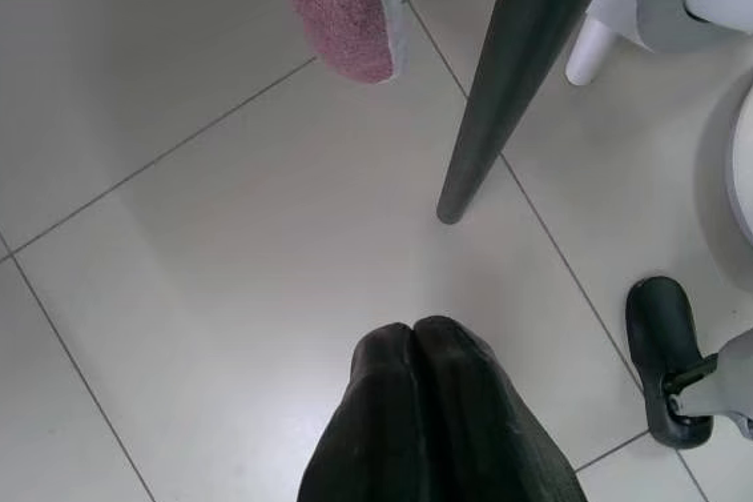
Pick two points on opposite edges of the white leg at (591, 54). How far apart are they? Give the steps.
Real span ≈ 3.5 cm
Opposite edges: (574, 46), (603, 61)
Span in pixels = √((603 - 574)² + (61 - 46)²) = 33 px
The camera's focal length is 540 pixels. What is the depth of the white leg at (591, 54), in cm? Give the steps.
Distance from the camera = focal length · real span / span in pixels = 540 · 3.5 / 33 = 57.3 cm
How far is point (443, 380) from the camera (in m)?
0.07
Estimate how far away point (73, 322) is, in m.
0.67
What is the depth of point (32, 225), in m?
0.68
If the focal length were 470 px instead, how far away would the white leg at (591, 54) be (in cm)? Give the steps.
Distance from the camera = focal length · real span / span in pixels = 470 · 3.5 / 33 = 49.8 cm
